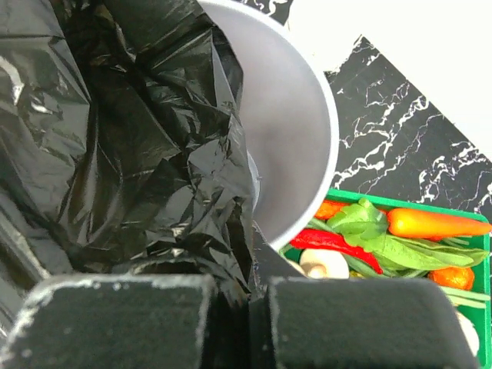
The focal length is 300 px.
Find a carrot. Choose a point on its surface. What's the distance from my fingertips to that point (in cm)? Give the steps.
Where the fingertips would meet: pixel (245, 227), depth ≈ 14.9 cm
Carrot: pixel (410, 223), depth ≈ 46.2 cm
Forward = object depth - fingertip depth = 46.2 - 14.9 = 31.3 cm
Right of the fingertips ≈ 25.2 cm
Down from the fingertips ≈ 3.6 cm
Distance = √(forward² + right² + down²) = √(31.3² + 25.2² + 3.6²) = 40.3 cm
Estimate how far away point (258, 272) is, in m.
0.083
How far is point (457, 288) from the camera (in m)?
0.457
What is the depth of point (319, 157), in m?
0.273
